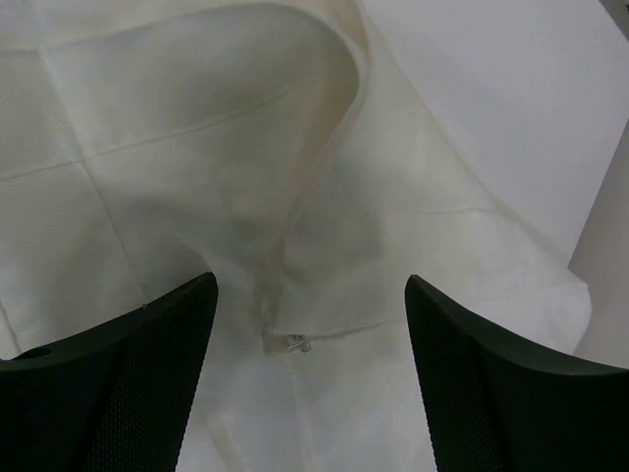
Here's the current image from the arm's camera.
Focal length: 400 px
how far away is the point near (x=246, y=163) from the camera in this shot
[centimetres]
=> 16.3 cm
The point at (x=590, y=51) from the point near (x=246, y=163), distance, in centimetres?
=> 26.2 cm
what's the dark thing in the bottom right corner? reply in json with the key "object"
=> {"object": "gripper finger"}
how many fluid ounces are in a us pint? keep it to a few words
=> 16 fluid ounces
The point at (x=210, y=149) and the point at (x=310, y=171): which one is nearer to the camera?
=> The point at (x=210, y=149)
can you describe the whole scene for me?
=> a pale, off-white cloth with thin crease or seam lines lies rumpled across most of the view, with a raised fold curving down through the middle. two dark gripper fingers reach in from the bottom corners, and a plain light grey surface shows at the upper right.
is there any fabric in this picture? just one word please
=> yes
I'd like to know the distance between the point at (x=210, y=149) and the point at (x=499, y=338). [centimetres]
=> 11.9 cm
